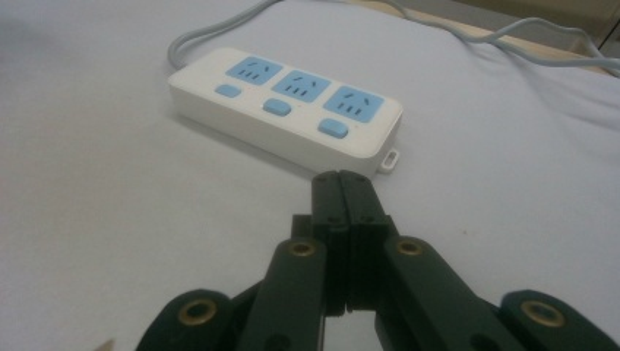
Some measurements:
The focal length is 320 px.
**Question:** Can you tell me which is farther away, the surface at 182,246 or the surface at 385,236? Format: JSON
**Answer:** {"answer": "surface at 182,246"}

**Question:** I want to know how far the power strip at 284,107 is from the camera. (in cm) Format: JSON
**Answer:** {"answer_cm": 21.3}

